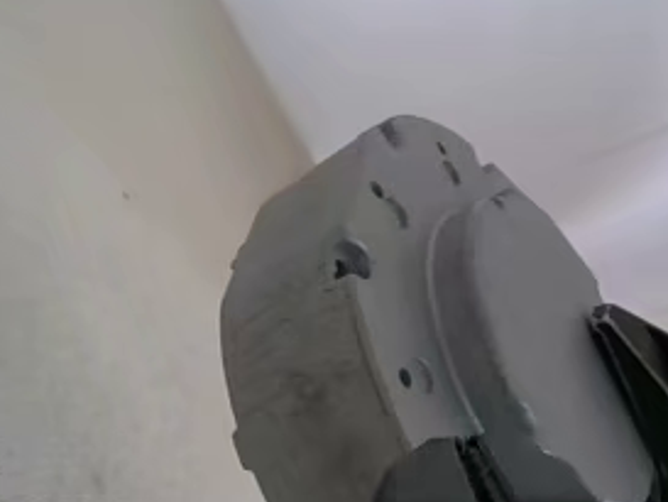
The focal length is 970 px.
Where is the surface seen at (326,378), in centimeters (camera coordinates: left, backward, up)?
(0.1, -11.2, -1.5)

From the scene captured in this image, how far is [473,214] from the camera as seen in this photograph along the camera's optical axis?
15.8cm

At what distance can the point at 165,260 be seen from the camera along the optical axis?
1.189 ft

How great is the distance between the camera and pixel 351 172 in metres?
0.143

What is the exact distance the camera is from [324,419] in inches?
4.43

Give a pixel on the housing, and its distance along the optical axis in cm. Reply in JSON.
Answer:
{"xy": [353, 314], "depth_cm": 11.2}

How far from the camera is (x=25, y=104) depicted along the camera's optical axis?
12.16 inches

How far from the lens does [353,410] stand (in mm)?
110

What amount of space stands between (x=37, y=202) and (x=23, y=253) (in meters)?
0.028

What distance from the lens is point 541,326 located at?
0.494 feet

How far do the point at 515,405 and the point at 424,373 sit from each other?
0.047 feet

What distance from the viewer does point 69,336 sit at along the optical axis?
26.2 cm

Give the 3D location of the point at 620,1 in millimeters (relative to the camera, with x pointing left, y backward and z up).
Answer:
(-207, -718, 179)

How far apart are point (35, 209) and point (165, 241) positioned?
96 millimetres
